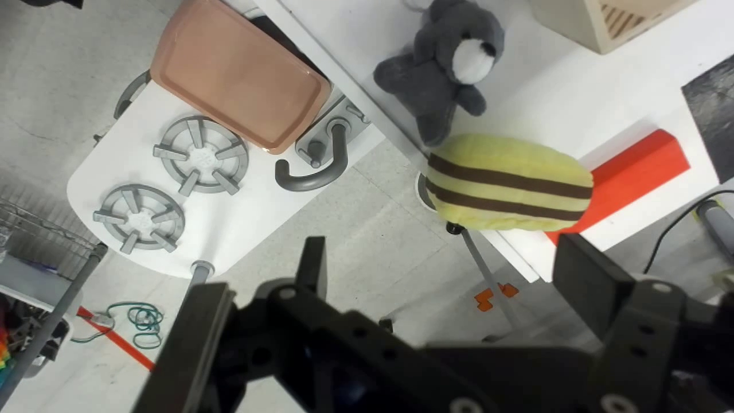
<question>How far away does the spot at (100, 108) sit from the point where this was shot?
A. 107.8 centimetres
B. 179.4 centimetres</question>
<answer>A. 107.8 centimetres</answer>
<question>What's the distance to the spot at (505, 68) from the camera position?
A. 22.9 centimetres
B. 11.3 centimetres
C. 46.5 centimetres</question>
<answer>A. 22.9 centimetres</answer>
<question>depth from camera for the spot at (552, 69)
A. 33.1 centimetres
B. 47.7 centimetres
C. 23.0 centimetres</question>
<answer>C. 23.0 centimetres</answer>
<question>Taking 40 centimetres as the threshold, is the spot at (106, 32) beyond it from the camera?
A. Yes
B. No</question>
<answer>A. Yes</answer>
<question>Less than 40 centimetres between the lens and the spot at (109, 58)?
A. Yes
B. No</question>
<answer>B. No</answer>
